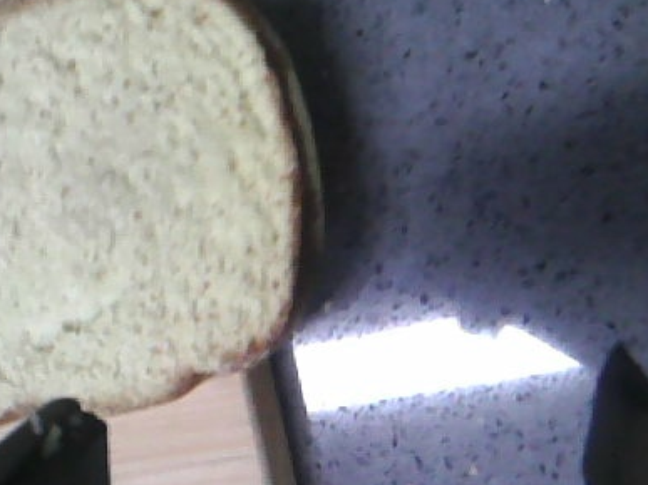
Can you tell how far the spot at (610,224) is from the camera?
~0.204 meters.

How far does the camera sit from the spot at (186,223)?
~0.205 meters.

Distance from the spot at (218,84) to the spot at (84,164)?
~0.043 meters.

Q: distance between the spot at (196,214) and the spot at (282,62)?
~0.043 meters.

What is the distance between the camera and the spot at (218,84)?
~0.198 meters.

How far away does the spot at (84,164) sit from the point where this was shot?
~0.213 meters.

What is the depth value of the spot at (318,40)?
~0.225 meters.

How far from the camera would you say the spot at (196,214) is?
~0.204 meters.

